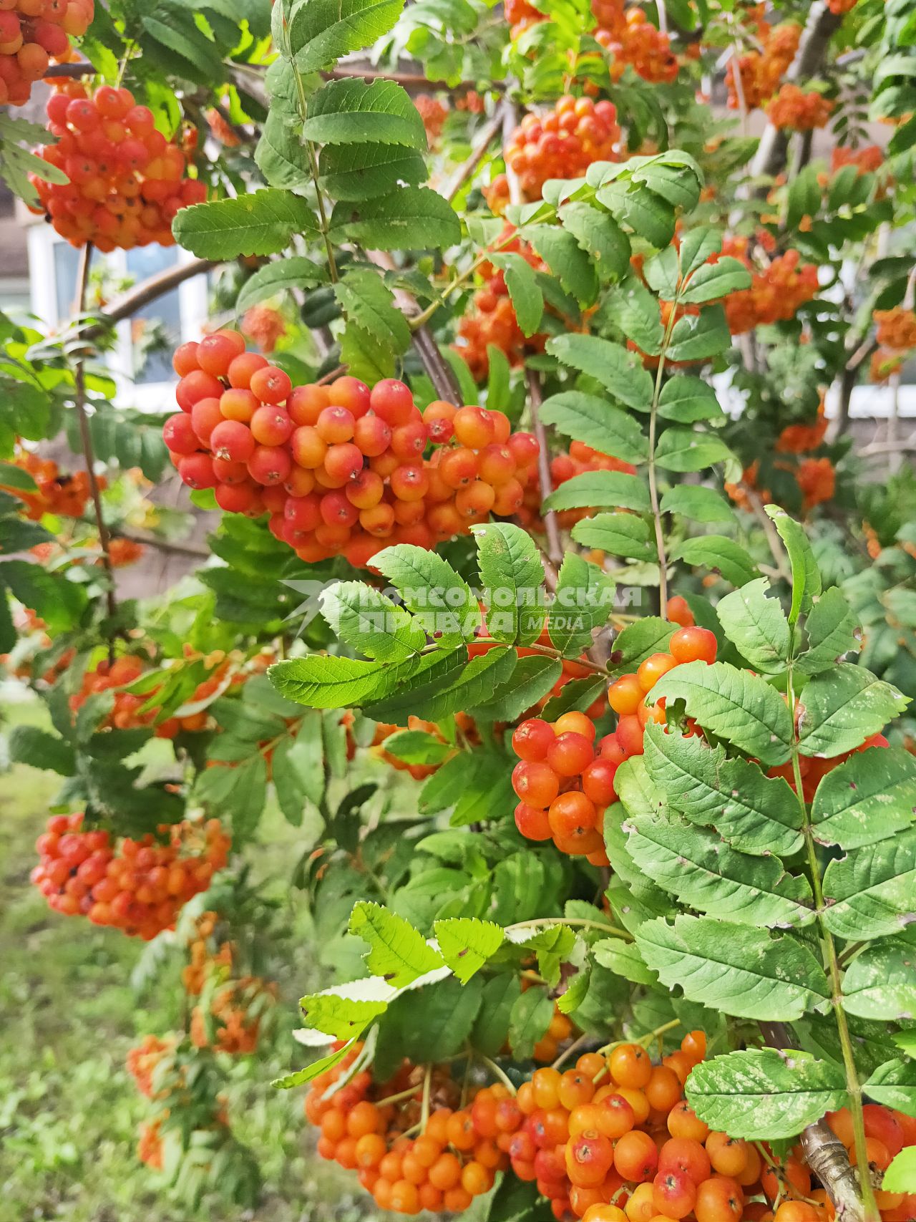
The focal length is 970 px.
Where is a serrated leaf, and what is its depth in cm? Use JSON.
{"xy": [734, 968], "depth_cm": 23.7}
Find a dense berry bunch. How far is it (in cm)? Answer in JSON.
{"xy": [340, 456], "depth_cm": 29.4}
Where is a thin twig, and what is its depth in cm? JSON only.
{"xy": [84, 429], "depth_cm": 49.1}
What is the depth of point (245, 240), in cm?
31.1
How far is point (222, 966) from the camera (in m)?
0.656
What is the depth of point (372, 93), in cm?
29.5
